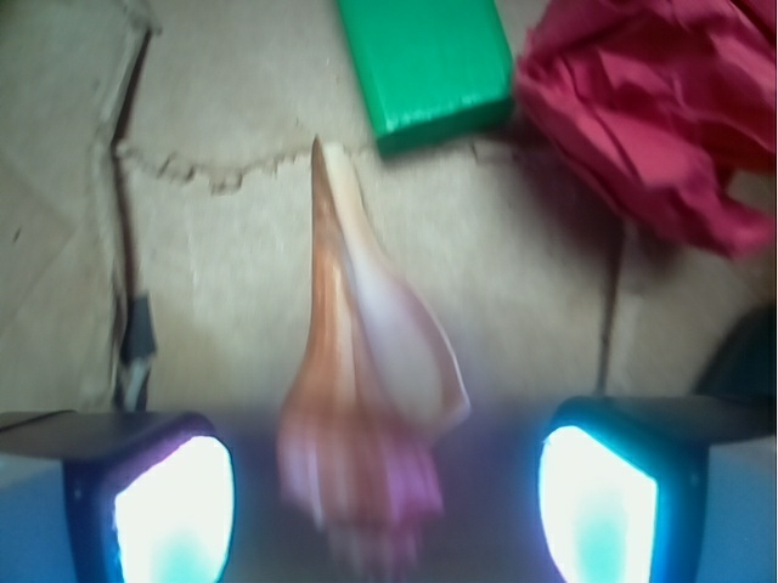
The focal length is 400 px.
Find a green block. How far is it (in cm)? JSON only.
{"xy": [426, 60], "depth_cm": 7.5}
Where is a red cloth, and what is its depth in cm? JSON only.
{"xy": [658, 109], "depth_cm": 5.4}
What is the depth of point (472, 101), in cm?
7.4
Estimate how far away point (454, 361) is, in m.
0.084
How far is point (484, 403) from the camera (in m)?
0.084
